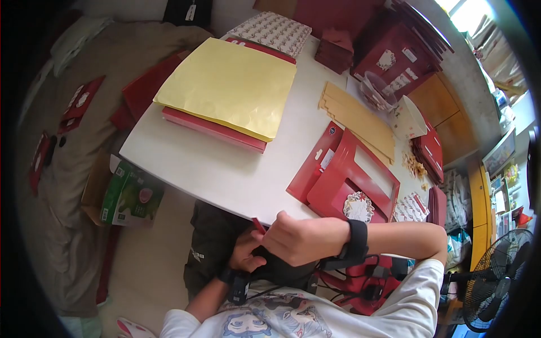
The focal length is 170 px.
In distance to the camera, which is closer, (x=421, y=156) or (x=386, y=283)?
(x=421, y=156)

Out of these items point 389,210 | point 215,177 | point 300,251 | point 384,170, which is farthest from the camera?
point 384,170

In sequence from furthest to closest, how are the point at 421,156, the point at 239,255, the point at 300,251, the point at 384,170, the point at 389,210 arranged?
the point at 421,156
the point at 384,170
the point at 389,210
the point at 239,255
the point at 300,251

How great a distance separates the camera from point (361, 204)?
0.928 ft

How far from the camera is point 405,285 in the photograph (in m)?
0.158

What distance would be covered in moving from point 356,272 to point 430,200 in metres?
0.393

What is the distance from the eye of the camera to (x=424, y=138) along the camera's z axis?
44.9 cm

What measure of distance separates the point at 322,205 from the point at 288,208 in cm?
5.6

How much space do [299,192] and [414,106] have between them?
473mm

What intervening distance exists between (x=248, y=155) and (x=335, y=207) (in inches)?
6.44

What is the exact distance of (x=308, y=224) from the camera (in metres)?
0.187

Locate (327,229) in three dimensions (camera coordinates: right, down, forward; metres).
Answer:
(0.058, 0.068, 0.186)

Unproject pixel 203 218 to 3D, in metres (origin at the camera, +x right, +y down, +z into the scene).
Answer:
(-0.158, 0.101, 0.337)

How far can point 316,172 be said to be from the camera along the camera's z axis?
0.969 feet

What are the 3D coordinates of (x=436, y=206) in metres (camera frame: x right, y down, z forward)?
(0.516, 0.116, 0.369)

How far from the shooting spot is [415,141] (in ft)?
1.466

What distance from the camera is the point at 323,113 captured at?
35.6 centimetres

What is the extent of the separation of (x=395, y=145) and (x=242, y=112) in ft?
1.441

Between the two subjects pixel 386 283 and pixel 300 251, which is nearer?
pixel 300 251

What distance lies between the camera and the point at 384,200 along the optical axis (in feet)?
0.996

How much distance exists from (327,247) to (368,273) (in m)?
0.602

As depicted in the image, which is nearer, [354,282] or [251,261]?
[251,261]

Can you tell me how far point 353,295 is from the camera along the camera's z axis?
0.498 m
